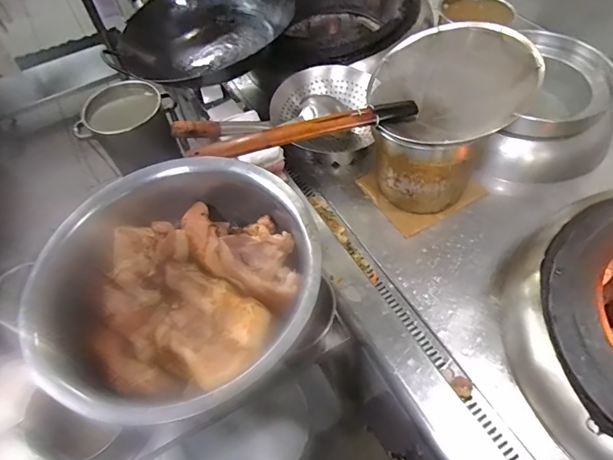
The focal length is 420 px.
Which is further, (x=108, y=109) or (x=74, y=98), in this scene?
(x=74, y=98)

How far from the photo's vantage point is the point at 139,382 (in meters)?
0.513

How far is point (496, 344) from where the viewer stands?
0.717 m

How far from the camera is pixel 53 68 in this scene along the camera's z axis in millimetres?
2151

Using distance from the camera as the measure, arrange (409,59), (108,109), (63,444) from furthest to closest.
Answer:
(108,109), (409,59), (63,444)

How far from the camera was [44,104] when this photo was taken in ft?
7.224

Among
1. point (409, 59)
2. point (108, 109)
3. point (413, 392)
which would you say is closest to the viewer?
point (413, 392)

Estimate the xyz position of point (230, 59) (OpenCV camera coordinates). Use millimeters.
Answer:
(-199, -445, 1093)

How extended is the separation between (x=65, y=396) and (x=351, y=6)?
1.159 meters

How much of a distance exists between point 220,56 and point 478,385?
96.7 cm

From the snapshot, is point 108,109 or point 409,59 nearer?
point 409,59

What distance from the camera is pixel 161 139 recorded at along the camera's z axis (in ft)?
5.012

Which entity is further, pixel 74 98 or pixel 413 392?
pixel 74 98

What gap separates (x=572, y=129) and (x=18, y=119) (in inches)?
101.20

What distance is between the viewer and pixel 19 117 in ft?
7.304

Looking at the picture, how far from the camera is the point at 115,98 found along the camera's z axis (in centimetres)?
136.2

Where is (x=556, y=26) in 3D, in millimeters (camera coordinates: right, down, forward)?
(736, -598, 1233)

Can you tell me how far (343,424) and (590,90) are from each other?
0.985 meters

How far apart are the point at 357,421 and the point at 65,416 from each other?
2.479ft

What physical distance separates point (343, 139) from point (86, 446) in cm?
72.4

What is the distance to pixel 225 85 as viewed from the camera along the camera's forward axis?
1.076 m

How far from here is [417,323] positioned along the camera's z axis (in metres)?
0.746

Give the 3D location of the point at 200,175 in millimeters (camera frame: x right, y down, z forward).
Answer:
(-168, -87, 664)
